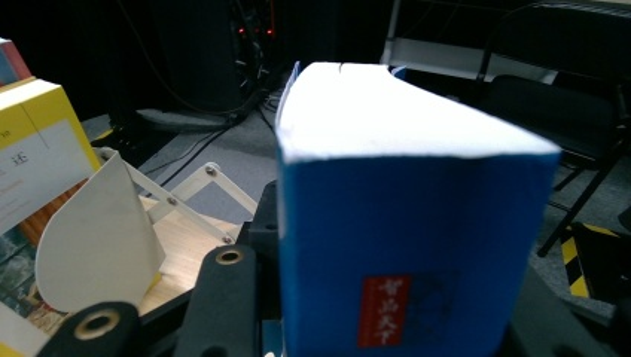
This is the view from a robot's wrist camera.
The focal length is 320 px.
Which is farther from the spot the photo was taken from, the yellow cover located at 37,164 or the white folding bookend located at 95,238?

white folding bookend

Any idea how far the white folding bookend located at 95,238 is from the yellow cover located at 37,164? Give it in inches. Digits only.

2.9

how far is it pixel 628,119 to pixel 231,48
Give it in inches. Digits only.

58.0

distance from camera to pixel 73,34? Give it in inches. Digits only.

46.4

